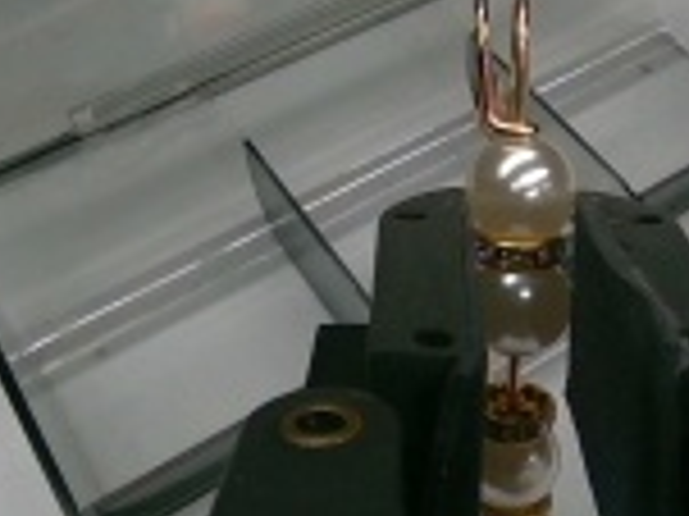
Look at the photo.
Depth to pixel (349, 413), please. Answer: 75 millimetres
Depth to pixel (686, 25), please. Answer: 248 millimetres
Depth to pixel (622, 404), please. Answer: 87 millimetres
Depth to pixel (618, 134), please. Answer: 238 millimetres
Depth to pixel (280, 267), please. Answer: 225 millimetres
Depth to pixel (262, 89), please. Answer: 217 millimetres
